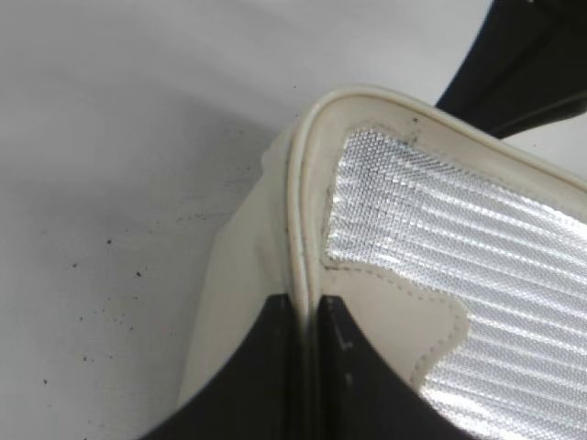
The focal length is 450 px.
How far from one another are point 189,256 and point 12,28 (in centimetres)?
14.2

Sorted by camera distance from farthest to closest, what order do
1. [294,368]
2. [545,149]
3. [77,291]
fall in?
[545,149]
[77,291]
[294,368]

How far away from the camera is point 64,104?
225mm

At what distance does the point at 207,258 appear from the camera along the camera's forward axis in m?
0.235

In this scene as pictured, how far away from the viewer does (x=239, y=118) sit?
0.249m

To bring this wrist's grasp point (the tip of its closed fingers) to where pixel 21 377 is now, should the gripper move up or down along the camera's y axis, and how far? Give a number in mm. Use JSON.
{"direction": "down", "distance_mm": 44}

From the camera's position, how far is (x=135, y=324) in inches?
8.71

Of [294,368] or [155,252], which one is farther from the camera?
[155,252]

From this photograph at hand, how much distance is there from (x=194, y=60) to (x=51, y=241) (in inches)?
4.66

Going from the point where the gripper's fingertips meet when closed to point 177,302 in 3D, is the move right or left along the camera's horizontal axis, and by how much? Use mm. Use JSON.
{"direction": "left", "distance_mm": 62}

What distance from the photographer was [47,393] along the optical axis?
0.207m

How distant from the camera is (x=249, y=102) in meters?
0.252

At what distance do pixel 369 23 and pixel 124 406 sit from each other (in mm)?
251

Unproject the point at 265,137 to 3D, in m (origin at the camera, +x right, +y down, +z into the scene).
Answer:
(-0.017, -0.039, 0.252)

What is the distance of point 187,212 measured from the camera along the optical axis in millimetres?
235

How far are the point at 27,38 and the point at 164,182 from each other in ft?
0.316

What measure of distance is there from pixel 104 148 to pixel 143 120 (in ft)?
0.079

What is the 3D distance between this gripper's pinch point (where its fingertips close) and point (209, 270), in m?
0.120

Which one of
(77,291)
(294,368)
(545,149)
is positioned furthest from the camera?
(545,149)

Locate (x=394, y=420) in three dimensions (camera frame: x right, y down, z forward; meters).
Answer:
(0.014, 0.031, 0.067)

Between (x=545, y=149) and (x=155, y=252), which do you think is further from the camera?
(x=545, y=149)

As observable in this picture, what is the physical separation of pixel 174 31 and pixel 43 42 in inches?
2.54

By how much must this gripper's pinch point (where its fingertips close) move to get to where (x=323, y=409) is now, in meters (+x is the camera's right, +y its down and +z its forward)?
(0.003, 0.009, -0.026)

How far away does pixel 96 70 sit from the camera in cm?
23.2

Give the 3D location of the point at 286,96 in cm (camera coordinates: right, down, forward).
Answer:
(-0.6, -6.4, 25.8)

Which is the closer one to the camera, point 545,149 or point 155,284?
point 155,284

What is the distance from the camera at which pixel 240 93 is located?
0.824ft
